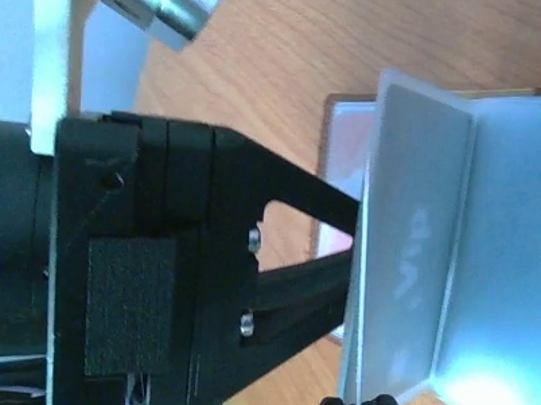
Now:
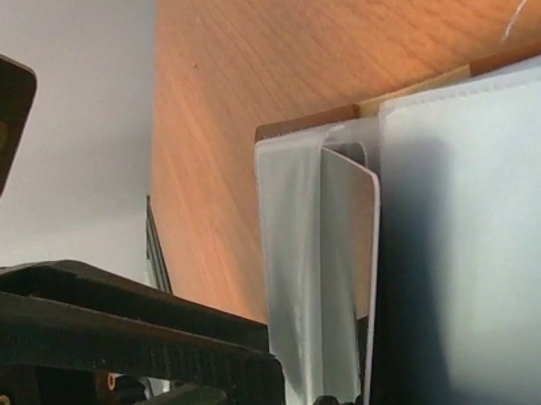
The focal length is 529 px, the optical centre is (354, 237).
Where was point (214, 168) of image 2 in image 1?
[249, 117]
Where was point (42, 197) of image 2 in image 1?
out of view
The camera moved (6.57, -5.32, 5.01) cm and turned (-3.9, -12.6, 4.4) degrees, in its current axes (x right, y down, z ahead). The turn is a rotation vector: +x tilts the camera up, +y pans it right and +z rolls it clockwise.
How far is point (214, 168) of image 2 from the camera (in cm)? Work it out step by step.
Match in image 1: (249, 117)
Lens distortion: small
Without the rotation = (249, 117) rotated by (3.9, 12.6, -4.4) degrees = (356, 85)
Parallax in x = 356 - 214 = 142 px
Pixels from centre = 356 - 354 = 2 px
Depth = (focal length * move right - pixels from centre * move ahead) / parallax = (529 * 6.57 - 2 * 5.01) / 142 = (3475.53 - 10.02) / 142 = 3465.51 / 142 = 24.4 cm
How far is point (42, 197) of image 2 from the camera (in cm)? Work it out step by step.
Match in image 1: out of view, so can't triangulate
Depth by eye ~ 49.5 cm
